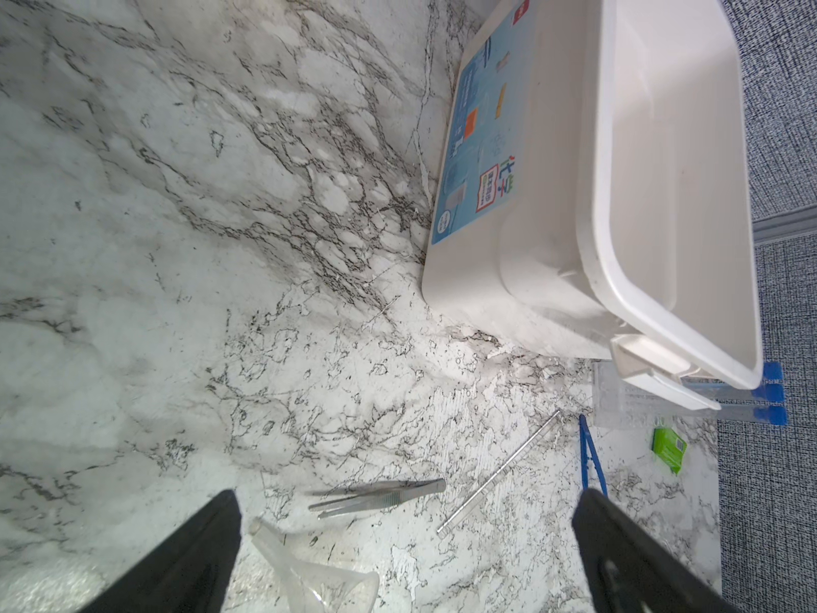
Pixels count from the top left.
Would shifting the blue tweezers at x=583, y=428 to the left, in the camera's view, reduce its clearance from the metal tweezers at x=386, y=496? Yes.
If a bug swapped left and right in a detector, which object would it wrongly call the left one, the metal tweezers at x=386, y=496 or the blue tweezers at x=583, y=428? The blue tweezers.
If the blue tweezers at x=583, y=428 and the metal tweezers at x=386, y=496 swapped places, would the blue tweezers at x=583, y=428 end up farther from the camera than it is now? No.
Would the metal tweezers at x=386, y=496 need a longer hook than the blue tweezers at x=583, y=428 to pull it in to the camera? No.
